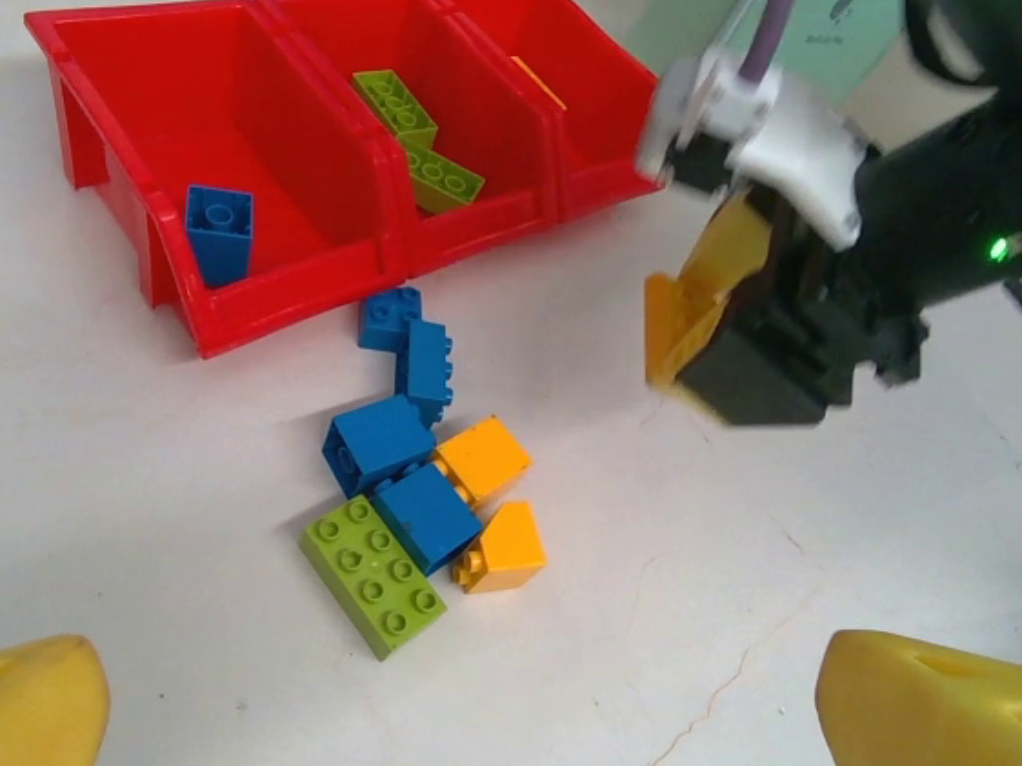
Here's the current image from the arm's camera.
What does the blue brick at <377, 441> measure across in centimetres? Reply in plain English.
Probably around 4.8 cm.
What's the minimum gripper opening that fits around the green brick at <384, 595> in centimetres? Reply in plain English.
Looks like 3.3 cm.
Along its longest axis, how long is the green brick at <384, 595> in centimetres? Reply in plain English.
Estimated 6.1 cm.
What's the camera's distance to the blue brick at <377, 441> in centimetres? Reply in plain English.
Around 32.2 cm.
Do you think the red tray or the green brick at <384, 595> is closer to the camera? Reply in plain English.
The closer one is the green brick.
